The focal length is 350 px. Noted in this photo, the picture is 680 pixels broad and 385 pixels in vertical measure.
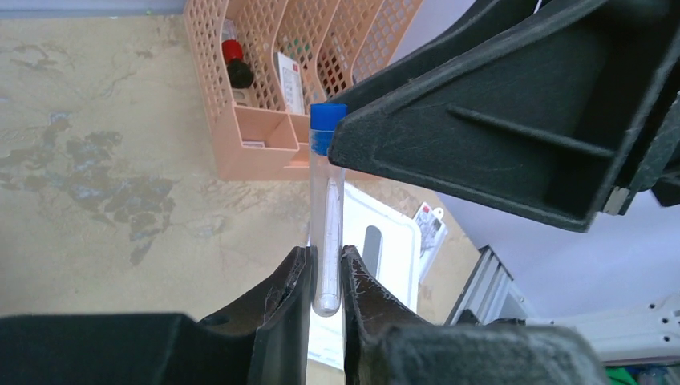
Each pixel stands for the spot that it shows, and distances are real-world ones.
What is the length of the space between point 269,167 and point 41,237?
25.9 cm

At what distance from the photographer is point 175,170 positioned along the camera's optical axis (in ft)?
1.470

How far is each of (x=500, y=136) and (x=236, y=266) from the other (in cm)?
39.8

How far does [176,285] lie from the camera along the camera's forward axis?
38.8cm

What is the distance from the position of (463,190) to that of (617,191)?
5.0 cm

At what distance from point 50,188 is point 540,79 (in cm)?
45.0

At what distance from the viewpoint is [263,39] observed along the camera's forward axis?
546 millimetres

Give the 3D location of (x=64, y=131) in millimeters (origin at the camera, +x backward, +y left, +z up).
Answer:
(-391, 322, 74)

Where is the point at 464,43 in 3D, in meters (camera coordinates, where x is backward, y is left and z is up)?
(-0.131, -0.046, 0.058)

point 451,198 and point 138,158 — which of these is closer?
point 138,158

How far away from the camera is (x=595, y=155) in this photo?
0.099 meters

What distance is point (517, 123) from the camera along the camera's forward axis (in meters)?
0.103

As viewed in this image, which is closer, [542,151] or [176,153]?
[542,151]

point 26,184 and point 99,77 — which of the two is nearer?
point 26,184

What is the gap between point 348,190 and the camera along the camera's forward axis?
1.953 feet

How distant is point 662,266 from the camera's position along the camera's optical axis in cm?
60.0

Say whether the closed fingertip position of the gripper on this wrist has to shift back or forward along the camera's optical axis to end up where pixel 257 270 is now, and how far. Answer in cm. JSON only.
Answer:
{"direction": "forward", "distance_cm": 30.5}

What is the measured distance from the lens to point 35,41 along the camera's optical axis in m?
0.417

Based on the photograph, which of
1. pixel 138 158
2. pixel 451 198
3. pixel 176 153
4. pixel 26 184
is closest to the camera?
pixel 26 184

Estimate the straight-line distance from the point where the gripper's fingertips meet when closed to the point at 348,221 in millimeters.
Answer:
416

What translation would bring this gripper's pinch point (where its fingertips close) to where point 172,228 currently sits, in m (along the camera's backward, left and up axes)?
(-0.265, 0.201, -0.014)

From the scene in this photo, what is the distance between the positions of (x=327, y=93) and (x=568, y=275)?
0.618 m

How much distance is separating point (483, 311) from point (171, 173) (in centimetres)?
61.0

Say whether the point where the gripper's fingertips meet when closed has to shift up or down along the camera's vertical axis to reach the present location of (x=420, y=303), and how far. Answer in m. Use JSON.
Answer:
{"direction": "down", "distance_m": 0.160}

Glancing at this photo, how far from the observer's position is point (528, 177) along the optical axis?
11.1 centimetres

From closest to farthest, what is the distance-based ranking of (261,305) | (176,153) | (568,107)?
(261,305) → (568,107) → (176,153)

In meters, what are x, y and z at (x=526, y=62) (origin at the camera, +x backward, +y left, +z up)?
(-0.099, -0.052, 0.038)
